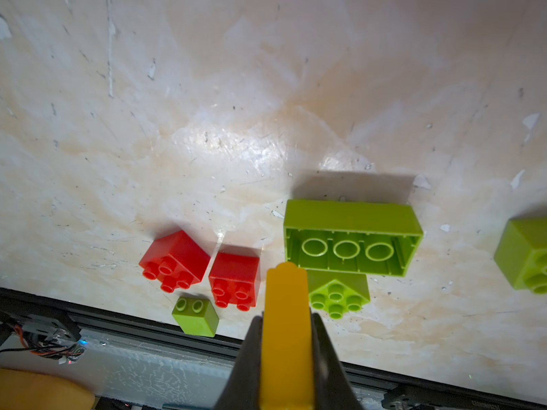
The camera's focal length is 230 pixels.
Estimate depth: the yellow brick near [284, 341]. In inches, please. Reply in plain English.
2.9in or so.

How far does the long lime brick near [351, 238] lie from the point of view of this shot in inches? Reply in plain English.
Looks like 4.4in.

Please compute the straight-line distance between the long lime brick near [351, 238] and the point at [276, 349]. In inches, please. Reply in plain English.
Around 2.4in.

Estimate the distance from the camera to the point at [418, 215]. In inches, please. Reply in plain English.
Roughly 4.8in.

